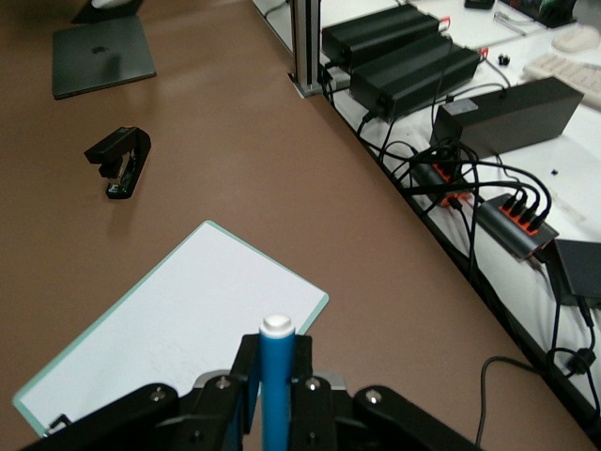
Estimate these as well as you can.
Of the two, the blue marker at pixel (276, 380) and the spot at (158, 53), which one is farther back? Answer: the spot at (158, 53)
does the spot at (327, 194) sit further than 43 inches away from the lens
Reply YES or NO. Answer: NO
Could you estimate how far the spot at (86, 190) is from the camera? Answer: 23.3 inches
Camera distance of the spot at (459, 298)? Answer: 18.1 inches
Depth reading at the spot at (531, 300)? Answer: 18.2 inches
What's the camera depth reading for the spot at (130, 257)? Answer: 20.0 inches
Give the depth of the spot at (545, 238) relative to the camera. Answer: 19.0 inches
